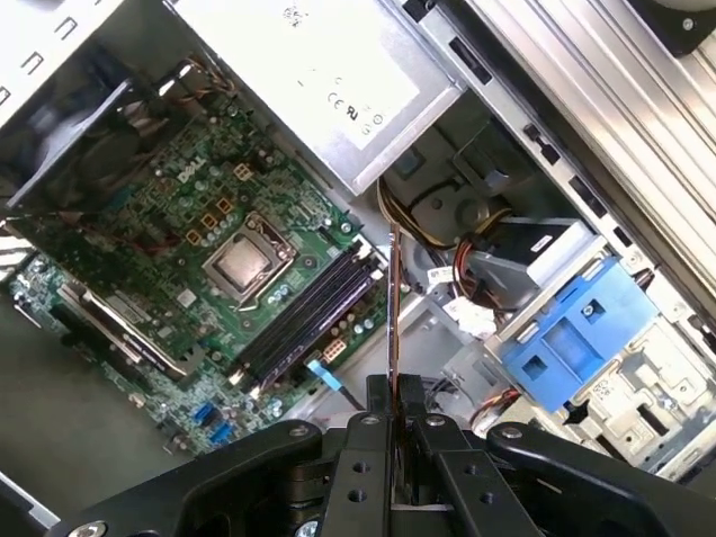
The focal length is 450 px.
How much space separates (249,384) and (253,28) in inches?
10.45

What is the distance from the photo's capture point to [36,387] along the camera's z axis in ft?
1.05

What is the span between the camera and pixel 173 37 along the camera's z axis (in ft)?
0.87

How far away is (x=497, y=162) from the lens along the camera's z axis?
238mm

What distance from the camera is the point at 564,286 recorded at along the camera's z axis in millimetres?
241

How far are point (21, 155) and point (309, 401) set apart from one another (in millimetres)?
283

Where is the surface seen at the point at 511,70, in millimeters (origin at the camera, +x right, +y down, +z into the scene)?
(75, -97, 217)

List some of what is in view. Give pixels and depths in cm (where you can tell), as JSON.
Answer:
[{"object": "ram", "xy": [394, 296]}, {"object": "processor socket", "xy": [242, 263], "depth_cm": 37.0}, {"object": "long black sockets", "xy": [307, 320], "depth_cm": 37.6}]

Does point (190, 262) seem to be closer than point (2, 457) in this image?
No

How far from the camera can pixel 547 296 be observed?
23.6 centimetres

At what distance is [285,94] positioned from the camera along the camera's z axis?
0.736 feet

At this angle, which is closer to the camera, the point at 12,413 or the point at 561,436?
the point at 561,436

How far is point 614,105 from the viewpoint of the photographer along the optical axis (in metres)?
0.37

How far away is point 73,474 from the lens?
28.9 cm

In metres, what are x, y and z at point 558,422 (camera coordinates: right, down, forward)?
(0.115, 0.088, 0.252)

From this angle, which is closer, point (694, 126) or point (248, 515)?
point (248, 515)

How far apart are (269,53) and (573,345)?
22.2 cm

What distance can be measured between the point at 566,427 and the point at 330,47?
24.3 cm
